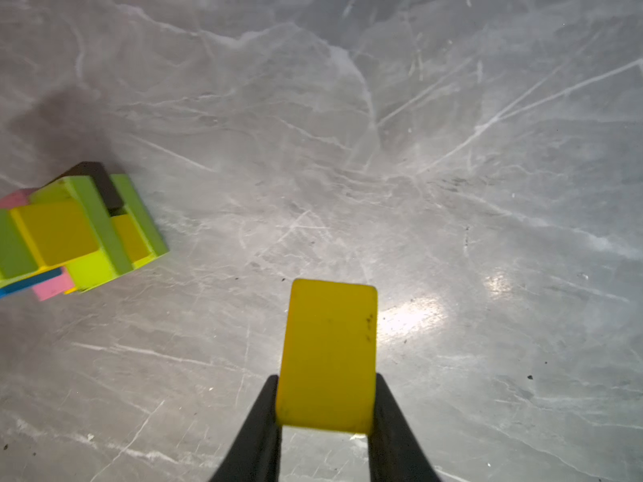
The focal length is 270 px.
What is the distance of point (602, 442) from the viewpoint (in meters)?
0.203

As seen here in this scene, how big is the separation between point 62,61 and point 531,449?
1.417 feet

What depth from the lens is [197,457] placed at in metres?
0.250

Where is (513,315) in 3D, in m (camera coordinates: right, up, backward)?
(0.134, -0.048, -0.188)

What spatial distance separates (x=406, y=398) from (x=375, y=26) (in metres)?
0.243

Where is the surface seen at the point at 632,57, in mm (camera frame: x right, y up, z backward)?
(176, 97, -147)

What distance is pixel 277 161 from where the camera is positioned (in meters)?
0.182

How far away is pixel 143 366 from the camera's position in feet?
0.766

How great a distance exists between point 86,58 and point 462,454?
0.388m

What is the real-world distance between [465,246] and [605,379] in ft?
0.454

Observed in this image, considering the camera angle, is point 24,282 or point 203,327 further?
point 203,327

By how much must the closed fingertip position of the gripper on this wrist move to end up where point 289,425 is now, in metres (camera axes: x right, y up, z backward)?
(-0.009, 0.000, 0.019)

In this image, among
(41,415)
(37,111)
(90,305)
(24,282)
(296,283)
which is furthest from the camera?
(41,415)

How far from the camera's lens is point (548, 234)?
0.570 ft

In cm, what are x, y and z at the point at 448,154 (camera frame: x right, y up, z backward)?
(8.1, 5.2, -16.9)

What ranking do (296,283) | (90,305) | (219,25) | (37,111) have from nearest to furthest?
(296,283) < (219,25) < (37,111) < (90,305)

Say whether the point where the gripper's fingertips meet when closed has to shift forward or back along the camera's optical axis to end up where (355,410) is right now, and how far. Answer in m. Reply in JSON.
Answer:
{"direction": "back", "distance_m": 0.018}

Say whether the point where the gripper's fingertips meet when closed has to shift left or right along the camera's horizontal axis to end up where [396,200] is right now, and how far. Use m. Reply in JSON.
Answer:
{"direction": "right", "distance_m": 0.050}

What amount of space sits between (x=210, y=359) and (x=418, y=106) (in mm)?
234

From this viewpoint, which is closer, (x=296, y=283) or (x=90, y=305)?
(x=296, y=283)

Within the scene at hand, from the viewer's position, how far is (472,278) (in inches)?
7.31

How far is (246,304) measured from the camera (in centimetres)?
20.9

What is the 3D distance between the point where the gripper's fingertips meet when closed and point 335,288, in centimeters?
3.4

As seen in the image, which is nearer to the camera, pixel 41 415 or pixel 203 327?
pixel 203 327

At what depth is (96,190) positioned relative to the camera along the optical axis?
167 millimetres

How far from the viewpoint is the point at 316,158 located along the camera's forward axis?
0.587ft

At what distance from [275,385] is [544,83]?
20.7cm
